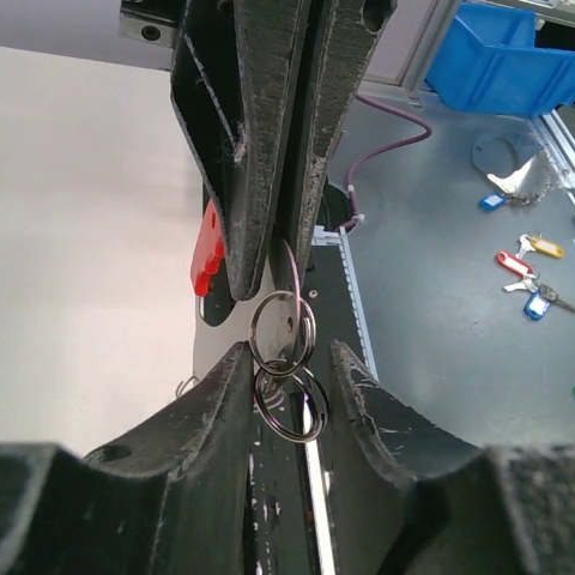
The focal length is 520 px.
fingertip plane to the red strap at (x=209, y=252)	69 mm
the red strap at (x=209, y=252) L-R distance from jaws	left: 35 mm
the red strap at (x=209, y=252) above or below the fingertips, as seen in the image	above
